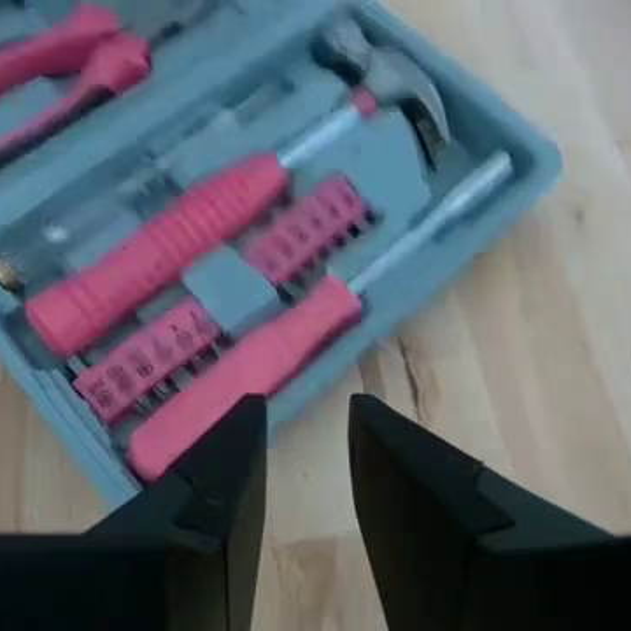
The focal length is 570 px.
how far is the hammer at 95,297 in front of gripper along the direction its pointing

Roughly 3.4 in.

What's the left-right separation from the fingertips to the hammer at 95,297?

2.5 in to the left.

